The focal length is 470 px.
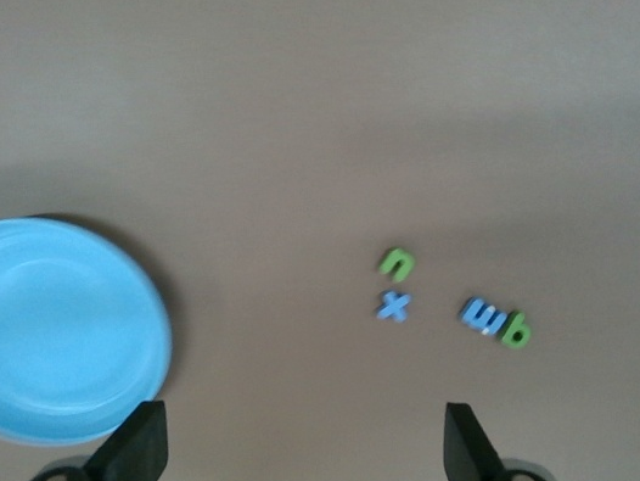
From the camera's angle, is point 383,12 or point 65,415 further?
point 65,415

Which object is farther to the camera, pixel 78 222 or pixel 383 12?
pixel 78 222

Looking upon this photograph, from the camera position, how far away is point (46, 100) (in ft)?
1.19

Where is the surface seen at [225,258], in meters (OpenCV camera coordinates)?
(-0.079, 0.015, 0.400)

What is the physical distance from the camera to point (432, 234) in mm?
405

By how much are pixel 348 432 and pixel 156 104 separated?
33.7cm

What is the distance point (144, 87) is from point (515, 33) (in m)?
0.29

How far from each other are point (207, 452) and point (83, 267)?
206 millimetres

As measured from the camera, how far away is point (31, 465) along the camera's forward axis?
0.44 meters

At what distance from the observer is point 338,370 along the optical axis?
0.43 metres

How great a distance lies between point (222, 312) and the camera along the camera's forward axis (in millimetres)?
411

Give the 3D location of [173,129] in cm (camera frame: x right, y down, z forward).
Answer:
(-11.4, -8.6, 37.2)

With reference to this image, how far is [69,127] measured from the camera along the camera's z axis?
36.8 cm

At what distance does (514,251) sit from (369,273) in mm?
131

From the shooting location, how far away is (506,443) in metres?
0.46

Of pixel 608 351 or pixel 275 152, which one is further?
pixel 608 351

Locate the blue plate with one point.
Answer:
(45, 325)

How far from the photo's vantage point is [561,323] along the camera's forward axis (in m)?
0.43
